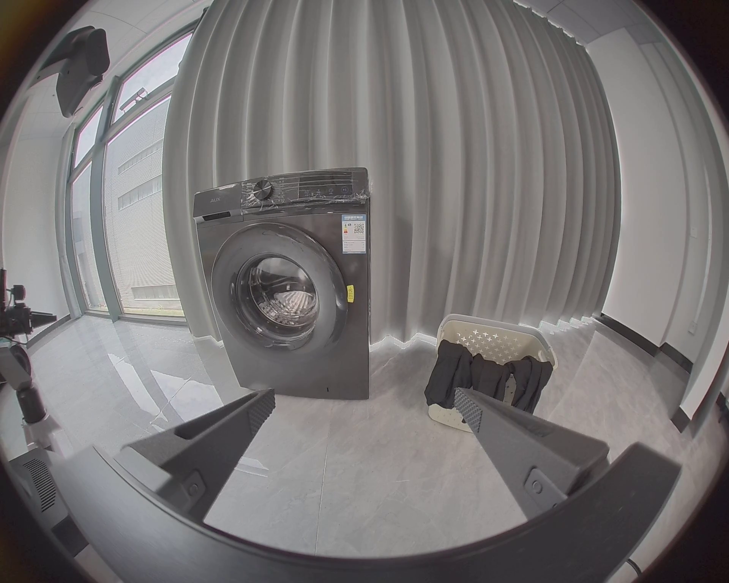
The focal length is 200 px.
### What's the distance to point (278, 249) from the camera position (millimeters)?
524 mm

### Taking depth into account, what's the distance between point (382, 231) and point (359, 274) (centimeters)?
46.8 cm

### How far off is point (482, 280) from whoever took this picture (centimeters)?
100.6 cm

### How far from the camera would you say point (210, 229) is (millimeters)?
531 mm

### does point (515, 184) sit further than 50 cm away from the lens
yep

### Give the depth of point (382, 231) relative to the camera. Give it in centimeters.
95.5 cm

